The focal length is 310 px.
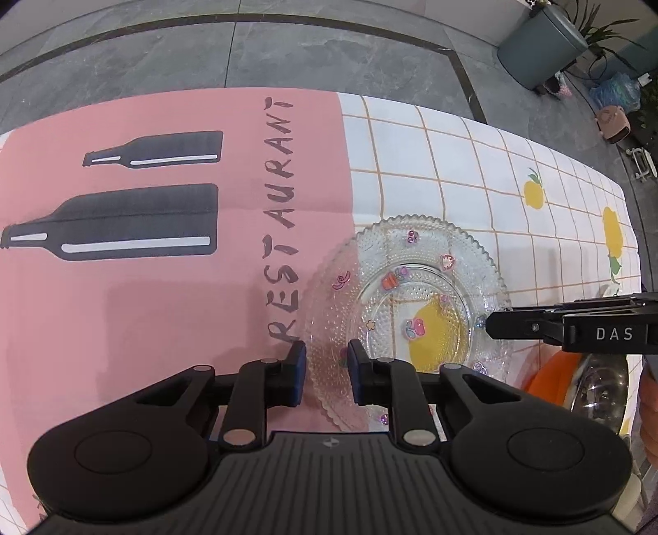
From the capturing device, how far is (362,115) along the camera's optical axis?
20.9 cm

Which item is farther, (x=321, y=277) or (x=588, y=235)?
(x=588, y=235)

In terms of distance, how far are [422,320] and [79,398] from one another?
0.231 m

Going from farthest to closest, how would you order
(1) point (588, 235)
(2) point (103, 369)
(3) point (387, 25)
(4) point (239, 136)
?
(3) point (387, 25)
(1) point (588, 235)
(4) point (239, 136)
(2) point (103, 369)

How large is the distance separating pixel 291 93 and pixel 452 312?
198 millimetres

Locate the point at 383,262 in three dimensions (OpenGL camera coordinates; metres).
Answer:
(0.034, 0.008, -0.194)

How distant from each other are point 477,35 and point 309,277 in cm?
146.2

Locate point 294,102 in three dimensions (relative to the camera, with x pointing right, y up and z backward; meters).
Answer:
(-0.026, 0.125, -0.197)

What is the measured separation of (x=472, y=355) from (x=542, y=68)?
54.42 inches

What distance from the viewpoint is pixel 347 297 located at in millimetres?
185

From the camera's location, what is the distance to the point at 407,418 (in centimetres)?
6.7

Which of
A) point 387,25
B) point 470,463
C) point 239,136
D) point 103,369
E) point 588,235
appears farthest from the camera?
point 387,25

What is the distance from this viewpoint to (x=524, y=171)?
25.2cm

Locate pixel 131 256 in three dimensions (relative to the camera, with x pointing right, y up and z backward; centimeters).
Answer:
(-11.7, 1.1, -15.4)

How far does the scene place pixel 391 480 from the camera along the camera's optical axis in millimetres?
47

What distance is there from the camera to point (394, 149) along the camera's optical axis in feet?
0.691

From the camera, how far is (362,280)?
0.188 meters

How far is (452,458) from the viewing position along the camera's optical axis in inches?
1.97

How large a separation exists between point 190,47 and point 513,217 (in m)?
0.887

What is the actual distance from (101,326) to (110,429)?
0.409ft

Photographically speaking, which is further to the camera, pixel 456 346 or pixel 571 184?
pixel 571 184

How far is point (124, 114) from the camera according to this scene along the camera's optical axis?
0.163 m

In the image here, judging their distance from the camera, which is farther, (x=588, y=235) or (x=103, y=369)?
(x=588, y=235)
